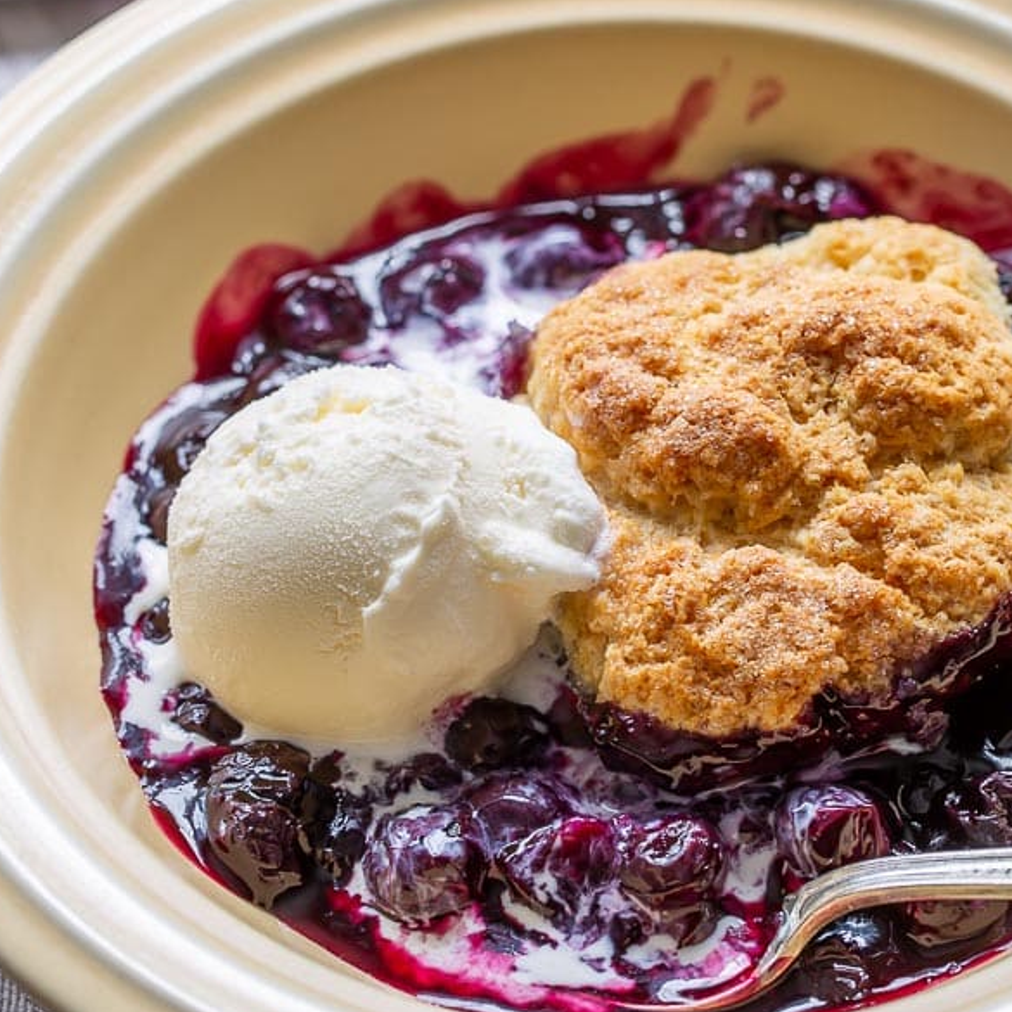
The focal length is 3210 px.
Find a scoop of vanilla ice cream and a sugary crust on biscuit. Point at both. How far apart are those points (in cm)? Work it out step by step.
Scoop of vanilla ice cream: pixel (372, 552), depth ≈ 42.6 cm
Sugary crust on biscuit: pixel (794, 467), depth ≈ 43.8 cm
Difference across the image ≈ 5.8 cm
Depth difference = 43.8 - 42.6 = 1.2 cm
Distance = sqrt(difference across the image^2 + depth difference^2) = sqrt(5.8^2 + 1.2^2) = 5.9 cm
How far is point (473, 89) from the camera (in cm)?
50.4
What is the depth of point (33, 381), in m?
0.457
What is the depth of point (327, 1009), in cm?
39.0
